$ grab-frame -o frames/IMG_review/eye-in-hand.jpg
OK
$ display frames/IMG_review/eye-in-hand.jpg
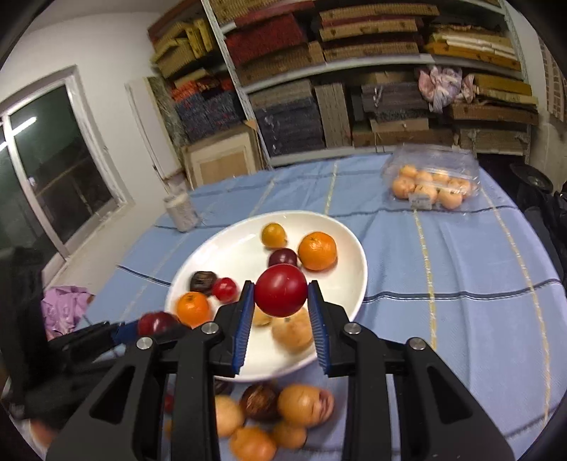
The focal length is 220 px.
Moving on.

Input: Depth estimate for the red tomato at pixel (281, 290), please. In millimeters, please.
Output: 115 millimeters.
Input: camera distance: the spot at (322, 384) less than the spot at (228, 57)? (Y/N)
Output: Y.
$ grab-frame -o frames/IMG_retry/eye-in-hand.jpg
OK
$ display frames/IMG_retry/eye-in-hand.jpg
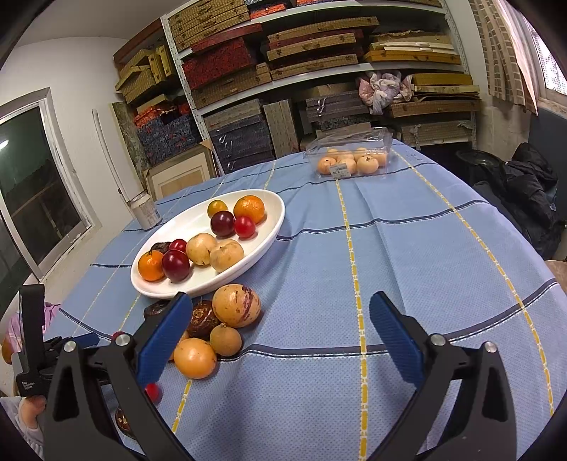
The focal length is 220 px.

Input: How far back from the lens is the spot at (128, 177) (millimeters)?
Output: 1358 millimeters.
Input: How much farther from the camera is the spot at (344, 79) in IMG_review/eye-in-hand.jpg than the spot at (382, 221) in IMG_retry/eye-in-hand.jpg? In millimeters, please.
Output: 743 millimeters.
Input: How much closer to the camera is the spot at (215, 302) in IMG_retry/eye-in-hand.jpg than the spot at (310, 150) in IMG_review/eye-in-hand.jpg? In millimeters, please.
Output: 1124 millimeters.
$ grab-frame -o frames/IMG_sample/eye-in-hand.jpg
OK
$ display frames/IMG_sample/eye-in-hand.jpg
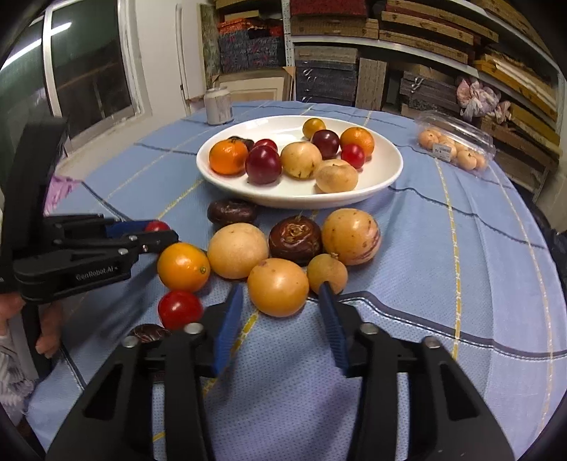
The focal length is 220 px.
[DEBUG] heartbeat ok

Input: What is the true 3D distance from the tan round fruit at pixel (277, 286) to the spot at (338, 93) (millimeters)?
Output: 1399 millimeters.
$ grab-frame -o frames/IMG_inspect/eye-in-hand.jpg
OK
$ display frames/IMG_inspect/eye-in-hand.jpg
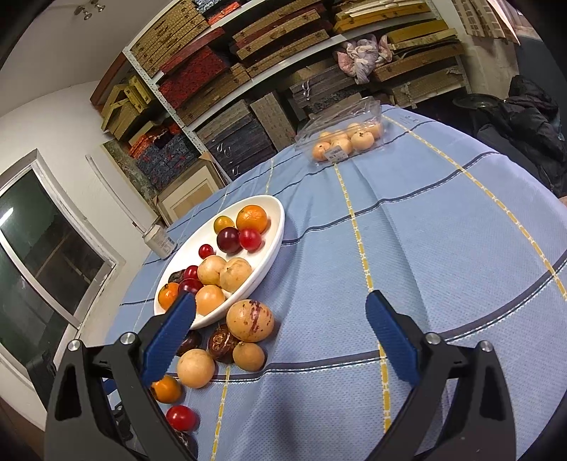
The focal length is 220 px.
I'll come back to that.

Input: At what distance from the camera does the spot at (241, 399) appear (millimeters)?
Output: 154 millimeters.
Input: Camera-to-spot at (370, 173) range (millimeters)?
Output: 295 millimeters.
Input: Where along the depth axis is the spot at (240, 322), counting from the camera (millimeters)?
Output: 176 millimeters.
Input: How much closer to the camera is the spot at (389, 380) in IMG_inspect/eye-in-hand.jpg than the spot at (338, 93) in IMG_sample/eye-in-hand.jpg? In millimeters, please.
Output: 1018 millimeters.
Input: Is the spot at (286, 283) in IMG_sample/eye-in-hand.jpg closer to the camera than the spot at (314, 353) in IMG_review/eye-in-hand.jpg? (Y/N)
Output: Y.
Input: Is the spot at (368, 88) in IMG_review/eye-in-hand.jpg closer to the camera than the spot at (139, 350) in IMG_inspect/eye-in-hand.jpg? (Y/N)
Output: N.
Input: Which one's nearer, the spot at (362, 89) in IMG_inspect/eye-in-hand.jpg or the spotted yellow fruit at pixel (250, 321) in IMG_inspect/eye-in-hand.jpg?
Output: The spotted yellow fruit at pixel (250, 321) in IMG_inspect/eye-in-hand.jpg.
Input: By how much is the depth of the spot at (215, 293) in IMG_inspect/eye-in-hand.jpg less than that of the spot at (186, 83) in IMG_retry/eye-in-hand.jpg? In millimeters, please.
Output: 864 millimeters.
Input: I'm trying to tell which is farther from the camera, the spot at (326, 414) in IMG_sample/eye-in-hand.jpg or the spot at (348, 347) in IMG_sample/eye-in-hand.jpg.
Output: The spot at (326, 414) in IMG_sample/eye-in-hand.jpg.
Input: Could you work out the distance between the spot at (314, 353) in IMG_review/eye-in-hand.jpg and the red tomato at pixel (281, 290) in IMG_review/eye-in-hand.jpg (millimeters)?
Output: 87 millimeters.
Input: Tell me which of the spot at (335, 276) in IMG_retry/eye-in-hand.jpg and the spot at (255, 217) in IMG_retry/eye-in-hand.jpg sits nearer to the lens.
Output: The spot at (335, 276) in IMG_retry/eye-in-hand.jpg.
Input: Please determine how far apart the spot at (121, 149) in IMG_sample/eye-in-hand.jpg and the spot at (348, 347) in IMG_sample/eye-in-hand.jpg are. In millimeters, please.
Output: 1516 millimeters.
